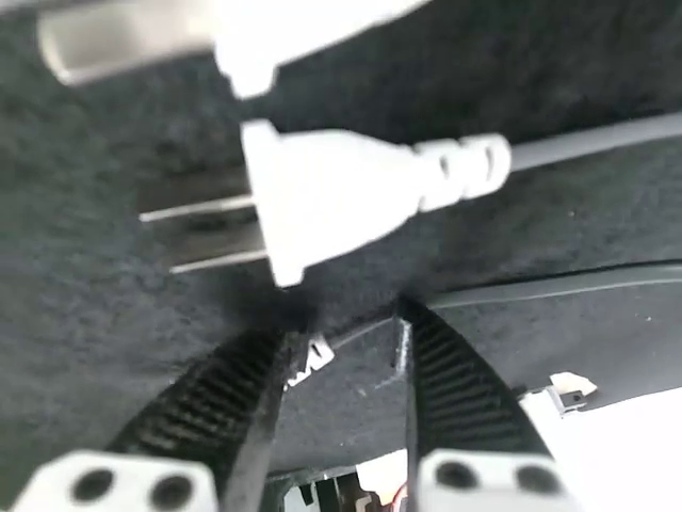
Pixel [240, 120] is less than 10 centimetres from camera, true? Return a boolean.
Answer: True
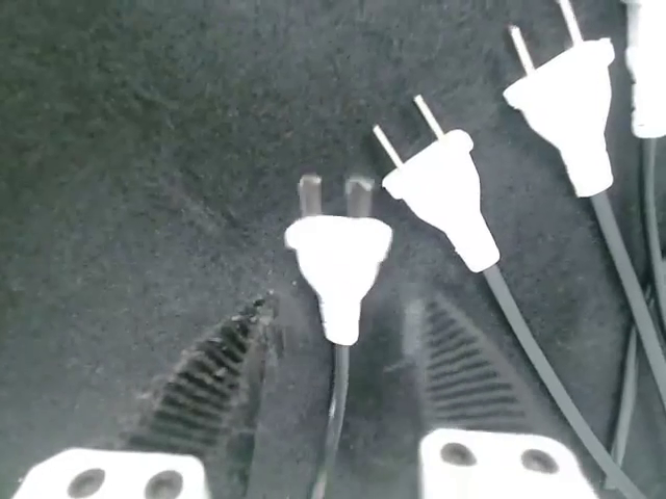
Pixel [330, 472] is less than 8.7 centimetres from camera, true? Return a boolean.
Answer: False
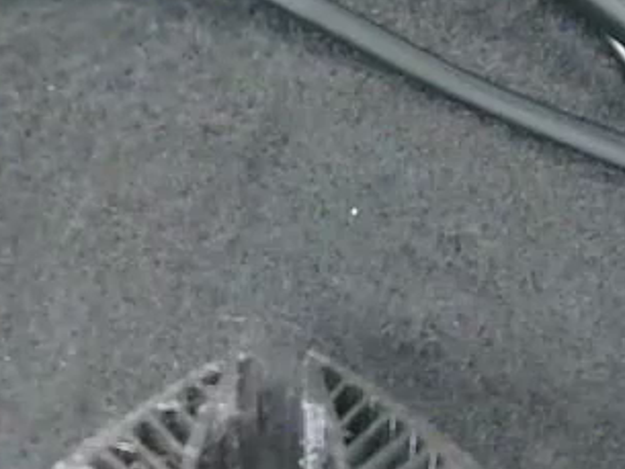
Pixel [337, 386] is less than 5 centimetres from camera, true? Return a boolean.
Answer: False
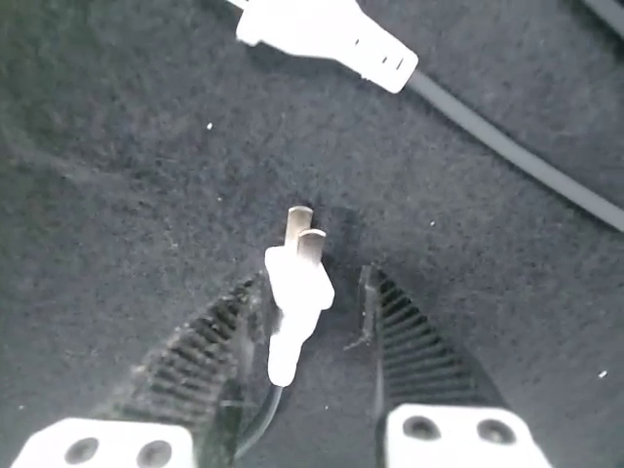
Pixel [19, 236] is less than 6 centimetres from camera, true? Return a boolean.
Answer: False
